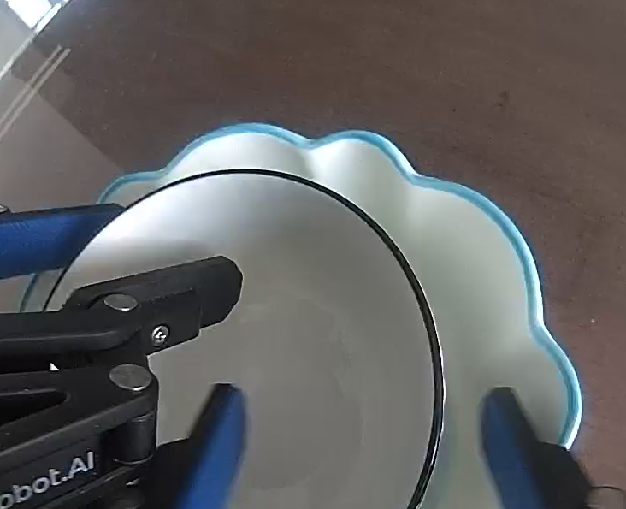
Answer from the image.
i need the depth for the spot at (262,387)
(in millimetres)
139 mm.
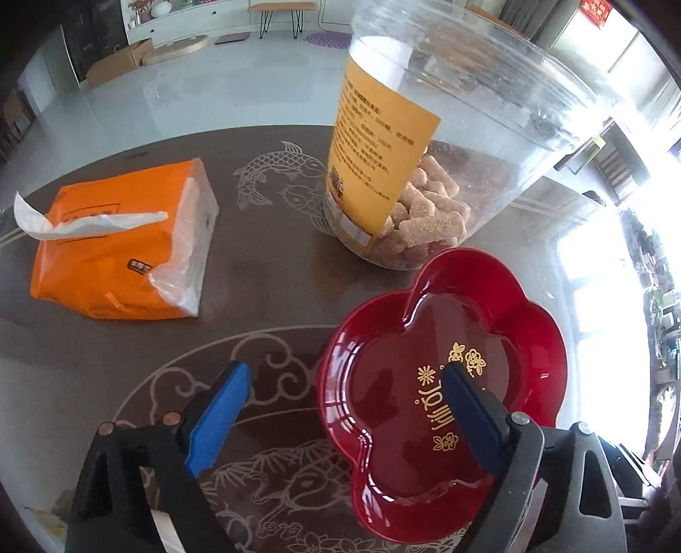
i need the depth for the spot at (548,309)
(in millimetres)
181 mm.
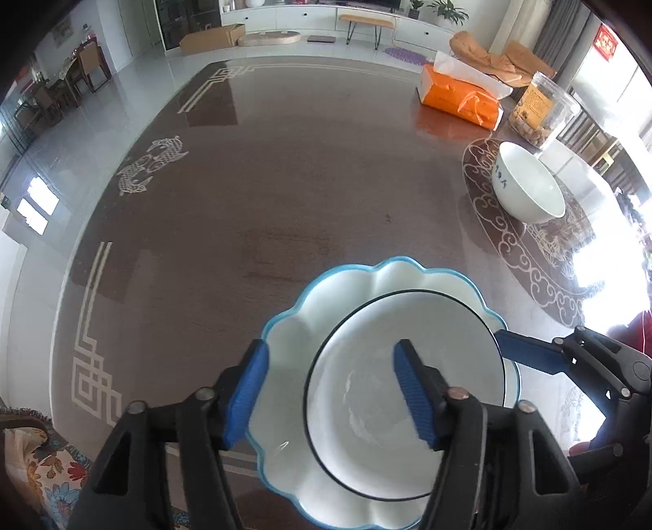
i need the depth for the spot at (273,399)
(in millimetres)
127 mm.
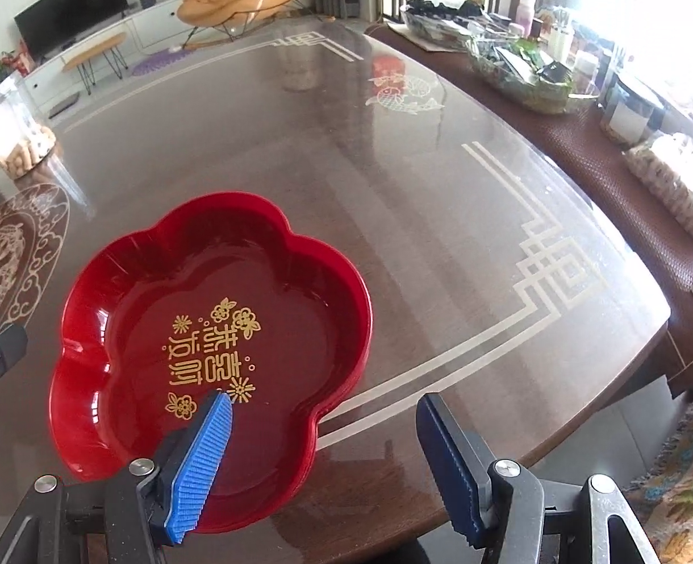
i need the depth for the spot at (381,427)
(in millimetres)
179 mm.
